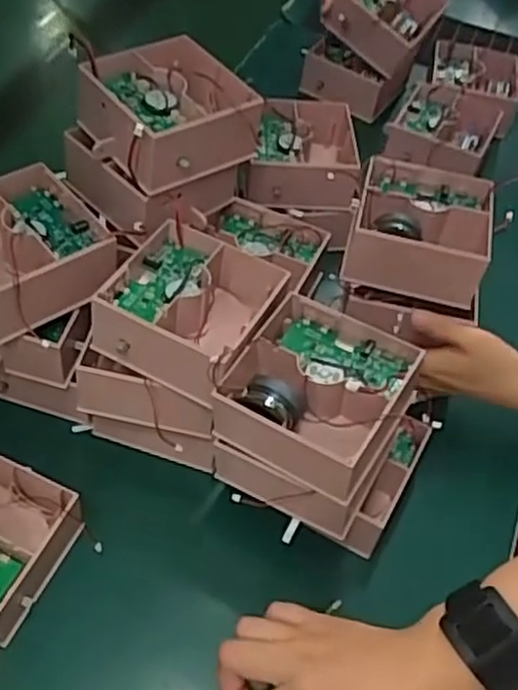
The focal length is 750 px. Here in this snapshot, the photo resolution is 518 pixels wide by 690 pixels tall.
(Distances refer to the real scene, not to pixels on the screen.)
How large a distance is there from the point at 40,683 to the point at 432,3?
802 millimetres

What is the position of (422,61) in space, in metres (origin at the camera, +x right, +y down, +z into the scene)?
(0.201, -0.348, 0.966)

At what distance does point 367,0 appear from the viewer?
82.0cm

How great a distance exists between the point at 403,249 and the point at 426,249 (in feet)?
0.054

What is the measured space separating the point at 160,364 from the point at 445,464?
0.861ft

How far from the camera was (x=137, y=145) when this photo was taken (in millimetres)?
524

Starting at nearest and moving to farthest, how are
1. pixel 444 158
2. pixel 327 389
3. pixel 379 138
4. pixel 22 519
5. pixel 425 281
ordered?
pixel 327 389, pixel 22 519, pixel 425 281, pixel 444 158, pixel 379 138

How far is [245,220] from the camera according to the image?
643mm

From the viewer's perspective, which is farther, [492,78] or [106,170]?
[492,78]

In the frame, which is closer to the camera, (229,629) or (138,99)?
(229,629)

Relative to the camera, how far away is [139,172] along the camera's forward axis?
0.541m

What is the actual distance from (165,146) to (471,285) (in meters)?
0.244

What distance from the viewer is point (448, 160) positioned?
0.803 m

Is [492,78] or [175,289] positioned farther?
[492,78]

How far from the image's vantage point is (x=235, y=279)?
0.547m

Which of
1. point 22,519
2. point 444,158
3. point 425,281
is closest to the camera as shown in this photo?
point 22,519

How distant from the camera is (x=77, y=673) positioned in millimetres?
478

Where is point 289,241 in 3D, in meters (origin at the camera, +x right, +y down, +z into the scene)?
(0.024, -0.085, 0.626)

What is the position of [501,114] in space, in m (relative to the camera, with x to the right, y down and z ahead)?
(0.263, -0.250, 0.852)

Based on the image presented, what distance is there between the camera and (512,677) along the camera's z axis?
14.61 inches

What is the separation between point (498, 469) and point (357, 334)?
7.83 inches

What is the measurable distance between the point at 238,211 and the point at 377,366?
0.700 feet

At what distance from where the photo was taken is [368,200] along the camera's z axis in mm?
582
